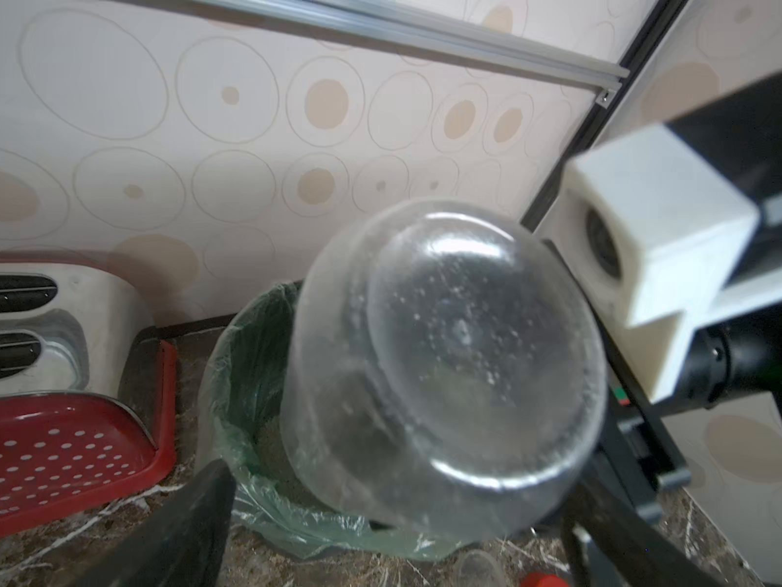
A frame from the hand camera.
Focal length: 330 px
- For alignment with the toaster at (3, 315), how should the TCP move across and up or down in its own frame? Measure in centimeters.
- Left by 32.1 cm, then down by 4.9 cm
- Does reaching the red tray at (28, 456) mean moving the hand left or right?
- Left
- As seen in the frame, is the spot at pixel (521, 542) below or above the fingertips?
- Below
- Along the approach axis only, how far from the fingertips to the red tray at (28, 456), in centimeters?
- 11.7 cm
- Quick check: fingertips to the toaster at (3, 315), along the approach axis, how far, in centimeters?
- 17.1 cm
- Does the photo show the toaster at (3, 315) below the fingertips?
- No
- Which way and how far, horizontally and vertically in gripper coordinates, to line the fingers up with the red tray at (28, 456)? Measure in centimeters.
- Left by 29.2 cm, then down by 13.9 cm
